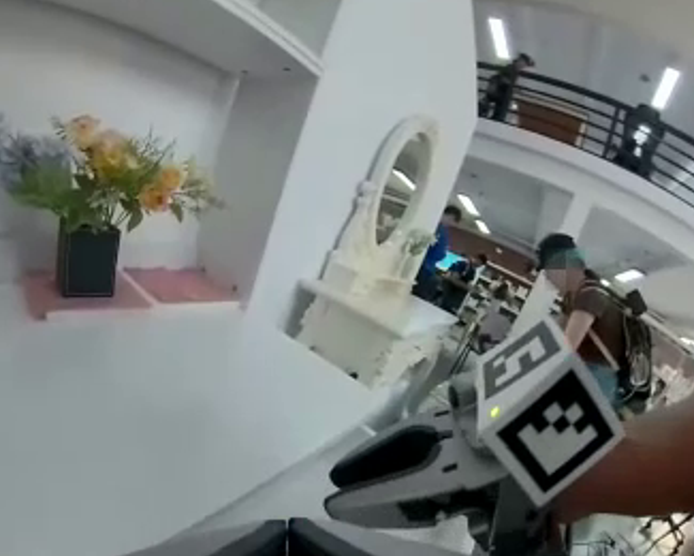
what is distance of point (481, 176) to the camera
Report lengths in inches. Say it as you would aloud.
One hundred ninety-eight inches

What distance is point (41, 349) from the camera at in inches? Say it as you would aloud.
Eleven inches

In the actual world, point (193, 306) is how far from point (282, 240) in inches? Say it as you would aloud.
Twenty-one inches

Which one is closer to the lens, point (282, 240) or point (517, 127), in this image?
Point (282, 240)

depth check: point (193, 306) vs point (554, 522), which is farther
Point (193, 306)

